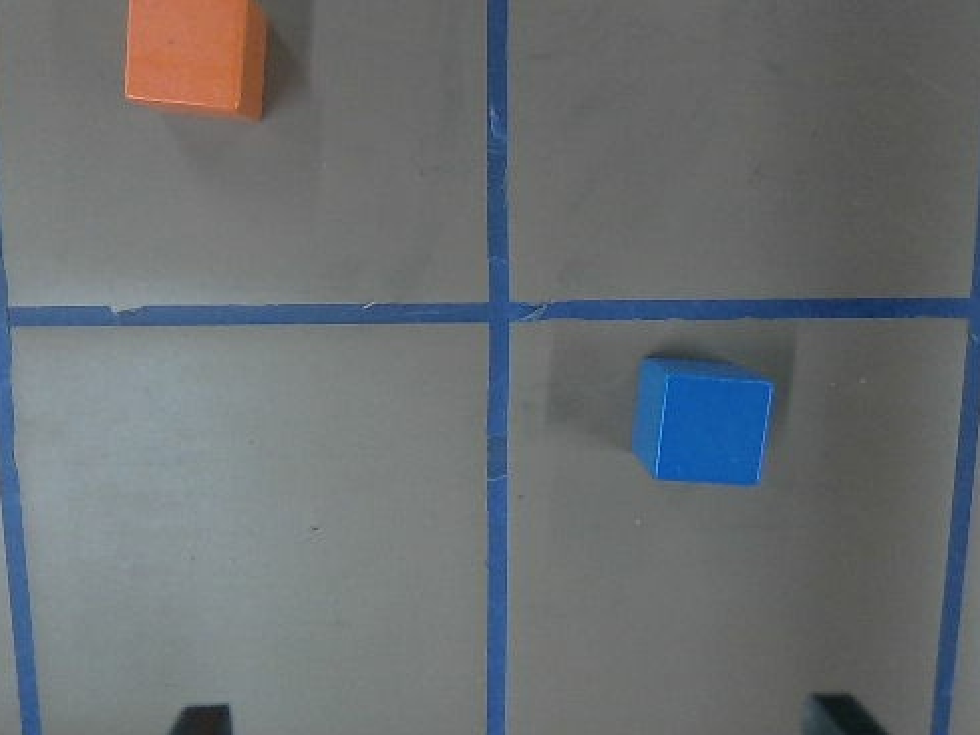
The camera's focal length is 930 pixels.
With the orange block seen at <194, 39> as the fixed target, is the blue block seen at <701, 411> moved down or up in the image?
Up.
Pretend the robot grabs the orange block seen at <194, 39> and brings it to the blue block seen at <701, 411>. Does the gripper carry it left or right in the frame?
Right.
